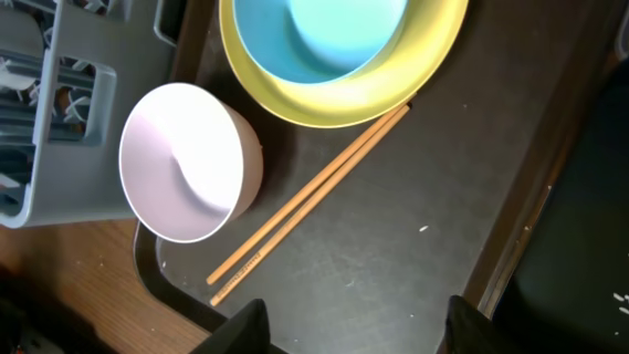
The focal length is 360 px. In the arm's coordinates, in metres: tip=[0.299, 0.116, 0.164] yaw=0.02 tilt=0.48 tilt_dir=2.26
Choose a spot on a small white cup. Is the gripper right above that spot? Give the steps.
Small white cup: pixel (190, 158)
Going straight down, the gripper lands at: (426, 233)
Gap right in the image ≈ -0.201 m
Gap up in the image ≈ 0.056 m
Image right, in the arm's axes = (cos(yaw), sin(yaw)) = (cos(0.02), sin(0.02)) = (1.000, 0.020)
Image up, in the arm's axes = (-sin(yaw), cos(yaw)) = (-0.020, 1.000)
Move = gap right · image right + gap up · image up = -0.201 · (1.000, 0.020) + 0.056 · (-0.020, 1.000) = (-0.202, 0.052) m
Goal = tip + move = (0.299, 0.116) + (-0.202, 0.052) = (0.097, 0.168) m
Length of the move = √((-0.202)² + 0.052²) = 0.209 m
Lined up (within 0.02 m)? 0.209 ≥ 0.02, so no
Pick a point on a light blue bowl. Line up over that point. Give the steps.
Light blue bowl: pixel (313, 40)
Going straight down, the gripper lands at: (426, 233)
Gap right in the image ≈ -0.085 m
Gap up in the image ≈ 0.144 m
Image right, in the arm's axes = (cos(yaw), sin(yaw)) = (cos(0.02), sin(0.02)) = (1.000, 0.020)
Image up, in the arm's axes = (-sin(yaw), cos(yaw)) = (-0.020, 1.000)
Move = gap right · image right + gap up · image up = -0.085 · (1.000, 0.020) + 0.144 · (-0.020, 1.000) = (-0.088, 0.142) m
Goal = tip + move = (0.299, 0.116) + (-0.088, 0.142) = (0.211, 0.258) m
Length of the move = √((-0.088)² + 0.142²) = 0.167 m
Lined up already (within 0.02 m)? 0.167 ≥ 0.02, so no
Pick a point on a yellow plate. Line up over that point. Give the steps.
Yellow plate: pixel (337, 104)
Going straight down, the gripper lands at: (426, 233)
Gap right in the image ≈ -0.066 m
Gap up in the image ≈ 0.094 m
Image right, in the arm's axes = (cos(yaw), sin(yaw)) = (cos(0.02), sin(0.02)) = (1.000, 0.020)
Image up, in the arm's axes = (-sin(yaw), cos(yaw)) = (-0.020, 1.000)
Move = gap right · image right + gap up · image up = -0.066 · (1.000, 0.020) + 0.094 · (-0.020, 1.000) = (-0.068, 0.093) m
Goal = tip + move = (0.299, 0.116) + (-0.068, 0.093) = (0.231, 0.209) m
Length of the move = √((-0.068)² + 0.093²) = 0.115 m
Lined up already (within 0.02 m)? 0.115 ≥ 0.02, so no
